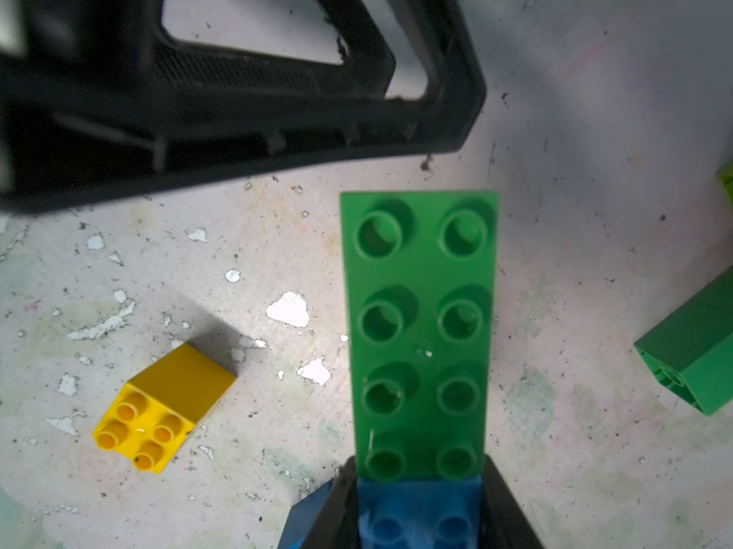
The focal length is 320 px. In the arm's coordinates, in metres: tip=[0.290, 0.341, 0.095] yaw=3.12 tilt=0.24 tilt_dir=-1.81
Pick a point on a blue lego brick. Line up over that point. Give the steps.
Blue lego brick: pixel (417, 520)
Where the gripper would land: (413, 469)
Gap right in the picture ≈ 0.000 m
Gap up in the picture ≈ 0.002 m
Picture right, in the arm's axes = (cos(yaw), sin(yaw)) = (cos(3.12), sin(3.12)) = (-1.000, 0.022)
Picture up, in the arm's axes = (-sin(yaw), cos(yaw)) = (-0.022, -1.000)
Move = gap right × picture right + gap up × picture up = 0.000 × (-1.000, 0.022) + 0.002 × (-0.022, -1.000) = (0.000, -0.002) m
New position = tip + move = (0.290, 0.341) + (0.000, -0.002) = (0.290, 0.339) m
Length of the move = √(0.000² + (-0.002)²) = 0.002 m
Already lined up (within 0.02 m)? 0.002 < 0.02, so yes
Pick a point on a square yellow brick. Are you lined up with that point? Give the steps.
Square yellow brick: pixel (160, 406)
Where the gripper would land: (413, 469)
Gap right in the picture ≈ -0.106 m
Gap up in the picture ≈ -0.004 m
Picture right, in the arm's axes = (cos(yaw), sin(yaw)) = (cos(3.12), sin(3.12)) = (-1.000, 0.022)
Picture up, in the arm's axes = (-sin(yaw), cos(yaw)) = (-0.022, -1.000)
Move = gap right × picture right + gap up × picture up = -0.106 × (-1.000, 0.022) + (-0.004) × (-0.022, -1.000) = (0.106, 0.002) m
New position = tip + move = (0.290, 0.341) + (0.106, 0.002) = (0.396, 0.343) m
Length of the move = √(0.106² + 0.002²) = 0.106 m
Lined up (within 0.02 m)? 0.106 ≥ 0.02, so no
